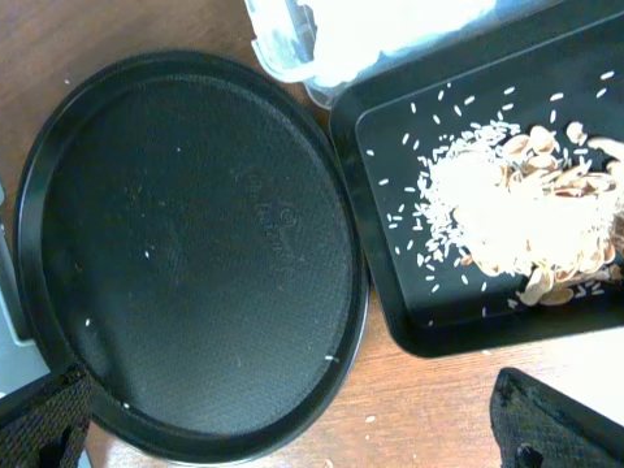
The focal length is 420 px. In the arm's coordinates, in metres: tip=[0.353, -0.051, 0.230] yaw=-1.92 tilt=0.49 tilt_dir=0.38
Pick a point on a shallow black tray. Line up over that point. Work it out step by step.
Shallow black tray: pixel (397, 299)
Going straight down, the gripper lands at: (396, 259)
Error right in the image ≈ 0.002 m
Error up in the image ≈ -0.029 m
Image right, in the arm's axes = (cos(yaw), sin(yaw)) = (cos(-1.92), sin(-1.92)) = (-0.342, -0.940)
Image up, in the arm's axes = (-sin(yaw), cos(yaw)) = (0.940, -0.342)
Move = error right × image right + error up × image up = 0.002 × (-0.342, -0.940) + (-0.029) × (0.940, -0.342) = (-0.028, 0.008) m
New position = tip + move = (0.353, -0.051) + (-0.028, 0.008) = (0.325, -0.043) m
Distance to move = √((-0.028)² + 0.008²) = 0.029 m
Already lined up (within 0.02 m)? 0.029 ≥ 0.02, so no
